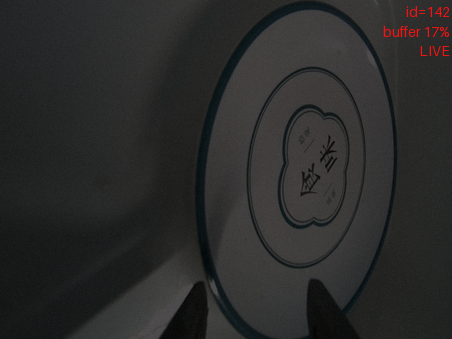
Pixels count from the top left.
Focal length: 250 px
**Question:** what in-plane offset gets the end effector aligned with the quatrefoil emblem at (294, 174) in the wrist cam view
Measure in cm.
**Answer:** right: 2.4 cm, then up: 0.9 cm

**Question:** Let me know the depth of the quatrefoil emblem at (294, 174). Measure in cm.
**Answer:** roughly 14.5 cm

